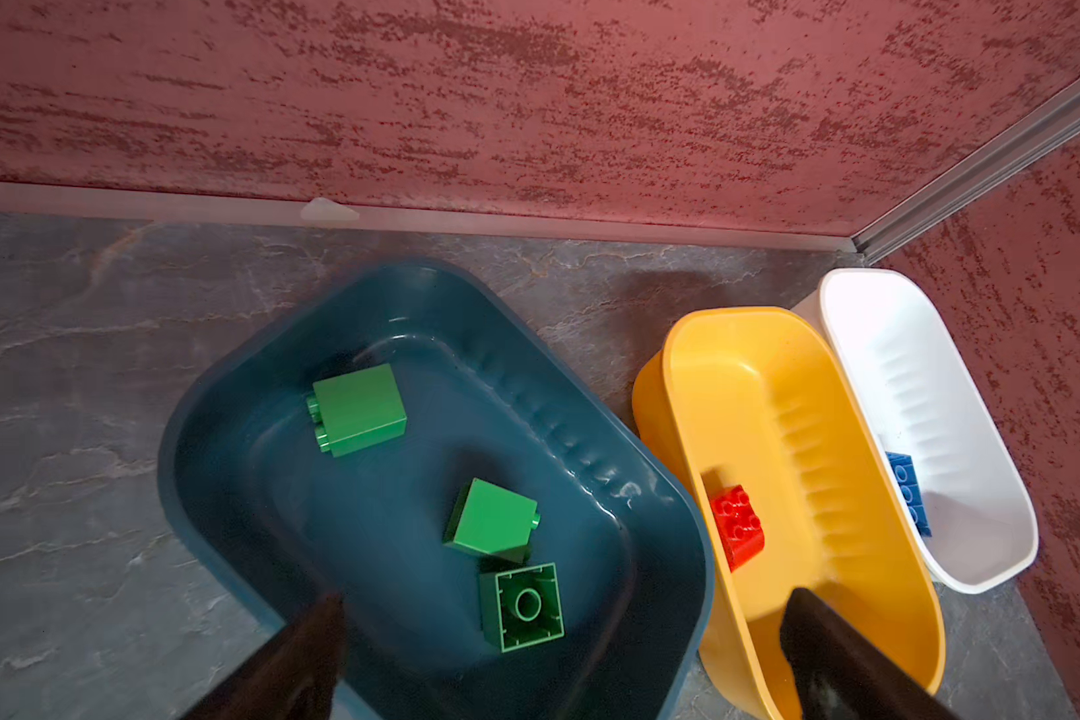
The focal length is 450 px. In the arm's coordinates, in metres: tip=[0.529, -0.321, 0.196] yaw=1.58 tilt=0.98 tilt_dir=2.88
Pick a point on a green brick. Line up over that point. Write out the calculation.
Green brick: pixel (354, 402)
Where the gripper would land: (441, 609)
Error right in the image ~ -0.059 m
Error up in the image ~ 0.091 m
Image right, in the arm's axes = (cos(yaw), sin(yaw)) = (cos(1.58), sin(1.58)) = (-0.009, 1.000)
Image up, in the arm's axes = (-sin(yaw), cos(yaw)) = (-1.000, -0.009)
Move = error right * image right + error up * image up = -0.059 * (-0.009, 1.000) + 0.091 * (-1.000, -0.009) = (-0.090, -0.060) m
New position = tip + move = (0.529, -0.321) + (-0.090, -0.060) = (0.439, -0.381) m
Distance to move = sqrt((-0.090)**2 + (-0.060)**2) = 0.108 m
Lined up already (within 0.02 m)? 0.108 >= 0.02, so no
